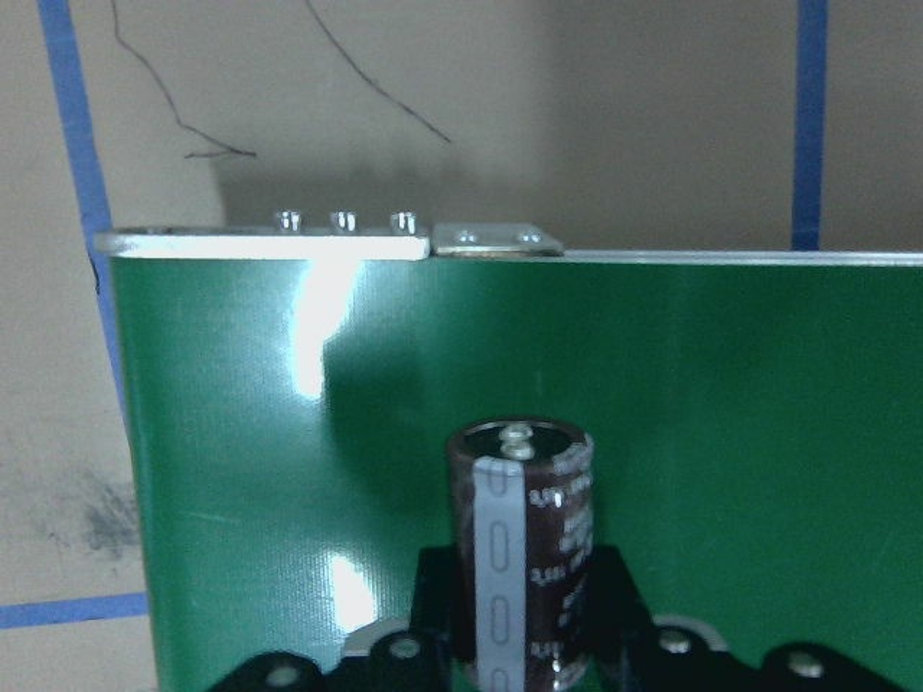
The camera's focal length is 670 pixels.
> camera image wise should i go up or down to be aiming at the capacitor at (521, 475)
Up
